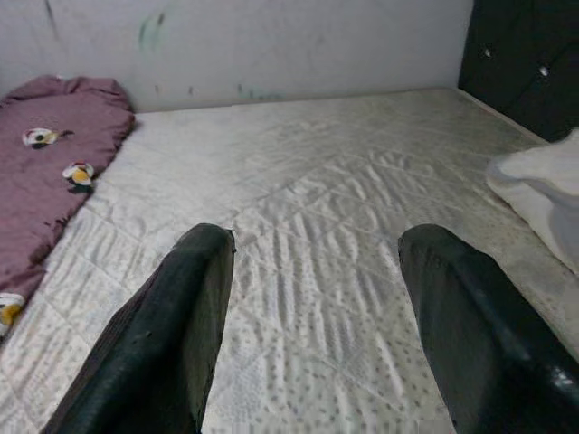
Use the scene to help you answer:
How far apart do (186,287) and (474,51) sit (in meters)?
1.475

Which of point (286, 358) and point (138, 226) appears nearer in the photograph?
point (286, 358)

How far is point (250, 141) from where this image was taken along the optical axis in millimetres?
1099

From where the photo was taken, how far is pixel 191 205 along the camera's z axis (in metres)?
0.836

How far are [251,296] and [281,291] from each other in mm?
50

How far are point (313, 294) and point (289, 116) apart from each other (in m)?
0.792

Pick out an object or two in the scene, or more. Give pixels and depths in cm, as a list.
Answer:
- pillow (543, 194): 65.9 cm

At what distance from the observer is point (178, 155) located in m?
1.046

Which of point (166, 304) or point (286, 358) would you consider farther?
point (286, 358)

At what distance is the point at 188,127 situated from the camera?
1.209 metres

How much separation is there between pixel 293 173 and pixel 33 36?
1013 millimetres

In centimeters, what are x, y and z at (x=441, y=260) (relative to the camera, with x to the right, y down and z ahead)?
(3.4, 1.0, 8.1)

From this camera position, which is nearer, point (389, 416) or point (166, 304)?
point (166, 304)

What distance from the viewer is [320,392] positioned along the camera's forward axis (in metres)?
0.471

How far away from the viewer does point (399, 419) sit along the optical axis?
1.439 feet

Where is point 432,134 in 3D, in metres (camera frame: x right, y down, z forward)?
(0.420, -0.233, 1.073)

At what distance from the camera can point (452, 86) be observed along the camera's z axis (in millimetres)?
1393

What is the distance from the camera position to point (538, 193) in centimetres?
66.7
